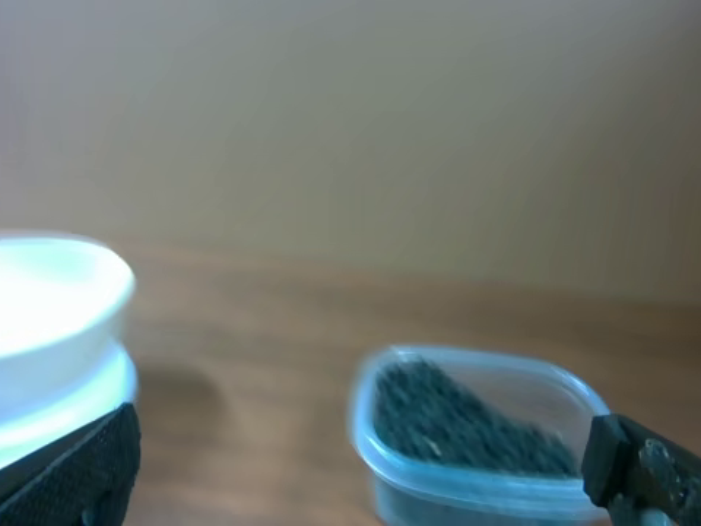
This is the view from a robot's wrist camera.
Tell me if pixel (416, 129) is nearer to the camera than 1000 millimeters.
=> Yes.
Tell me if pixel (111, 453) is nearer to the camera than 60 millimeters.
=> No.
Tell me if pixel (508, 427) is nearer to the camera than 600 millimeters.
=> Yes.
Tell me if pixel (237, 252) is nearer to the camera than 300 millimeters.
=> No.
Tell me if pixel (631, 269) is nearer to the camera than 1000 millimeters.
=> Yes.
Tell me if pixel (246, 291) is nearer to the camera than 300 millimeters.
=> No.
